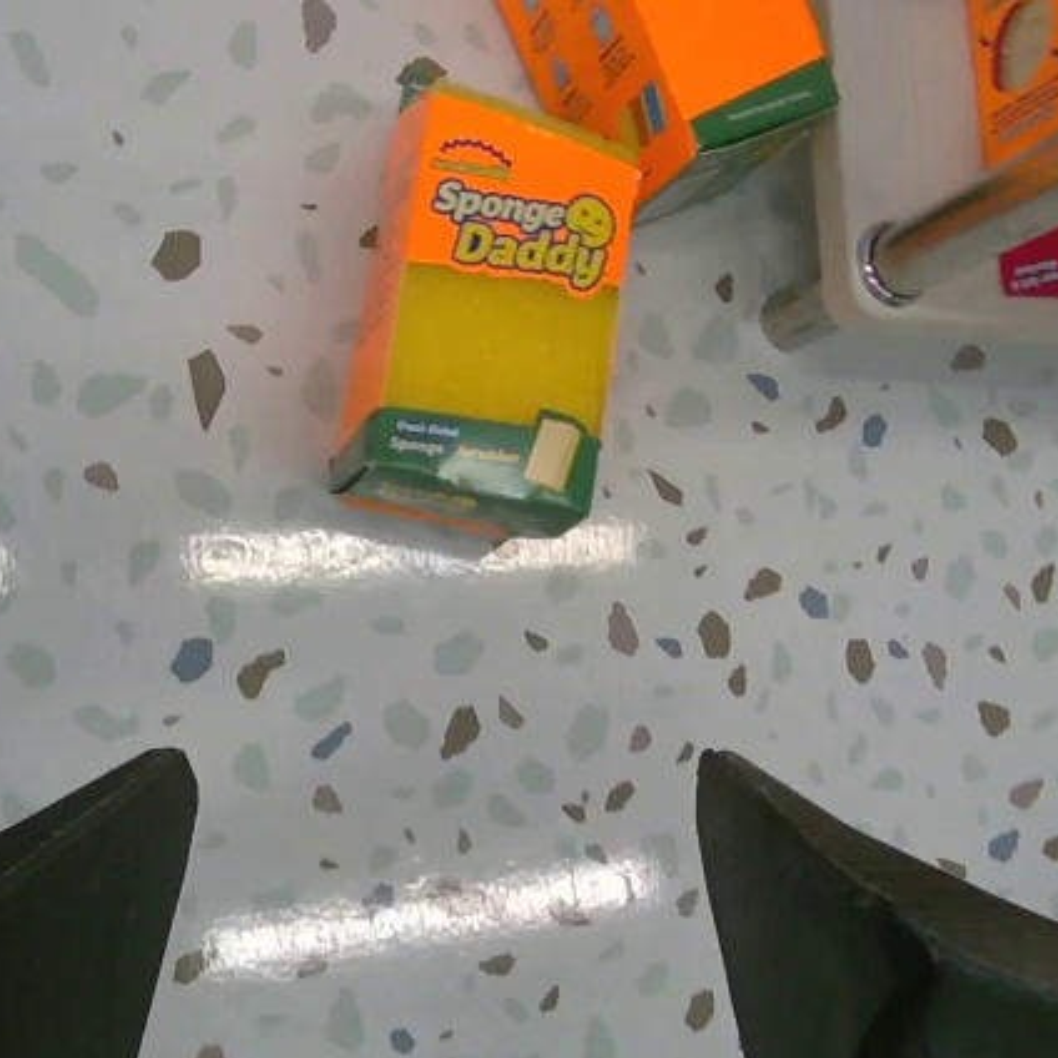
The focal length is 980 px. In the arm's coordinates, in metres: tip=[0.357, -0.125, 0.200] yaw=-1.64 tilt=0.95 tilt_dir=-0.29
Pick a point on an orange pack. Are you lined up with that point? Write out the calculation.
Orange pack: pixel (704, 86)
Spot straight below the gripper: (289, 719)
Gap right in the picture ~ 0.116 m
Gap up in the picture ~ 0.204 m
Picture right, in the arm's axes = (cos(yaw), sin(yaw)) = (cos(-1.64), sin(-1.64)) = (-0.069, -0.998)
Picture up, in the arm's axes = (-sin(yaw), cos(yaw)) = (0.998, -0.069)
Move = gap right * picture right + gap up * picture up = 0.116 * (-0.069, -0.998) + 0.204 * (0.998, -0.069) = (0.196, -0.130) m
Goal = tip + move = (0.357, -0.125) + (0.196, -0.130) = (0.553, -0.255) m
Length of the move = sqrt(0.196**2 + (-0.130)**2) = 0.235 m
Lined up (within 0.02 m)? 0.235 >= 0.02, so no
